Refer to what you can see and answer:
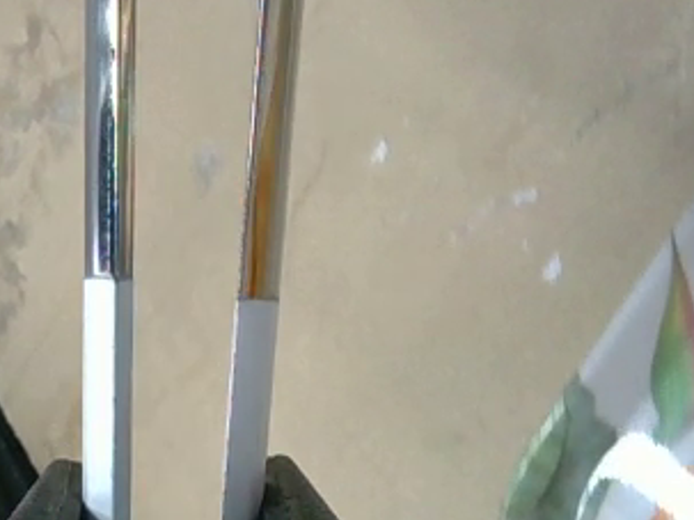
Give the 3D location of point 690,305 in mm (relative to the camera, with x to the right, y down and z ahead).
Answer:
(76, 11, 238)

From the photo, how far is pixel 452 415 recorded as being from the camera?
29.0 centimetres

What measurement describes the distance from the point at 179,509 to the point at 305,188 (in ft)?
0.442

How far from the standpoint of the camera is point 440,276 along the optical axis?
0.972ft

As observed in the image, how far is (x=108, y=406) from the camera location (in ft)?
0.372

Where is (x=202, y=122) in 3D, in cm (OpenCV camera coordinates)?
(-5.5, -5.1, 37.7)

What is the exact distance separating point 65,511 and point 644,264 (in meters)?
0.181

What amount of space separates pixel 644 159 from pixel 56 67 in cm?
29.1

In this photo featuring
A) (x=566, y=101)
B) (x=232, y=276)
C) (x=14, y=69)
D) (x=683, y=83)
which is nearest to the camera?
(x=683, y=83)

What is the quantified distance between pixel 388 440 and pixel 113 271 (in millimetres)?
203

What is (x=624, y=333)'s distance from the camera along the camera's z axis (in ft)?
0.782

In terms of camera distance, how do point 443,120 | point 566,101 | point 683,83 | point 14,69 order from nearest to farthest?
point 683,83, point 566,101, point 443,120, point 14,69

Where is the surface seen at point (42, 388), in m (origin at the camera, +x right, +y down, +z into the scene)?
(-0.144, 0.060, 0.450)

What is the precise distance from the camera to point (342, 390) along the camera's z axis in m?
0.320

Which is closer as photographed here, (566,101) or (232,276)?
(566,101)

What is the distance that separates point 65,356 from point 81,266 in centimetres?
4.2

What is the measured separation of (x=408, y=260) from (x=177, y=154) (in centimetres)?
12.4

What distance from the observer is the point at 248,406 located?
12.1 cm

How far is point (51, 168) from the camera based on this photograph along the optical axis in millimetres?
452

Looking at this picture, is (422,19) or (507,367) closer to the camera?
(507,367)

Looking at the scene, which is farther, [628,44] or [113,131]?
[628,44]

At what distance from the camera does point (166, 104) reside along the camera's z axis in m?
0.393

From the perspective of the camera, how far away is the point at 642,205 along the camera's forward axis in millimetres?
258
